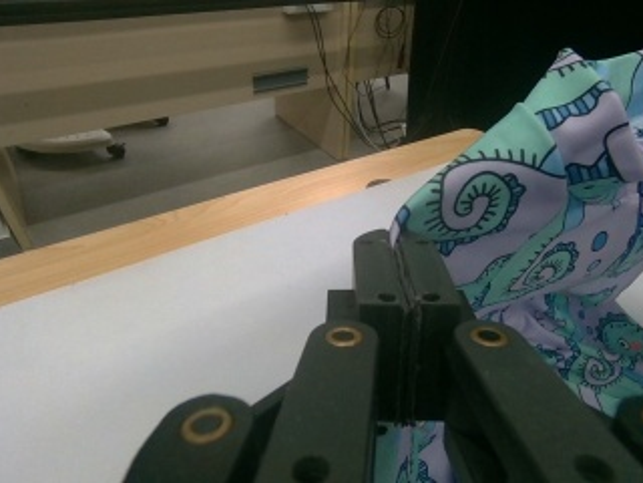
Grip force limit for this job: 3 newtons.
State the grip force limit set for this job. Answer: 3 newtons
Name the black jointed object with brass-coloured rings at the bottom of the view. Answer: robot gripper
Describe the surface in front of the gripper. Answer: white tabletop with wooden edge
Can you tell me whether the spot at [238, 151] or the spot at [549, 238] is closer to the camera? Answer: the spot at [549, 238]
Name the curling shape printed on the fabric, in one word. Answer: spiral
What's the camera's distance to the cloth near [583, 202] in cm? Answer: 14.6 cm
